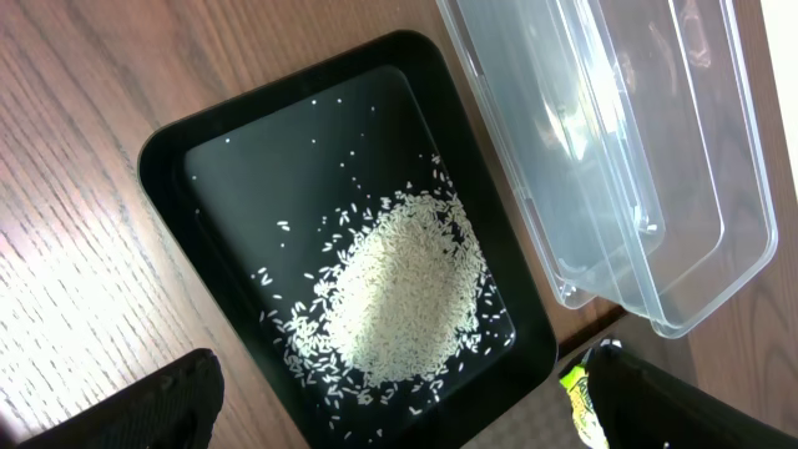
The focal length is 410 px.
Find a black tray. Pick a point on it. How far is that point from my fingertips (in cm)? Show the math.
Where the fingertips would meet: at (397, 369), depth ~ 9.5 cm
Black tray: at (242, 170), depth ~ 25.3 cm
Ahead = object depth - fingertip depth = 25.3 - 9.5 = 15.8 cm
Right of the fingertips ~ -9.9 cm
Down from the fingertips ~ -6.8 cm
Straight-line distance = sqrt(ahead**2 + right**2 + down**2) = sqrt(15.8**2 + (-9.9)**2 + (-6.8)**2) = 19.8 cm
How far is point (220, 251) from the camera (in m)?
0.252
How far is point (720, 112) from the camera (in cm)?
28.4
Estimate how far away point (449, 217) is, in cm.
30.8
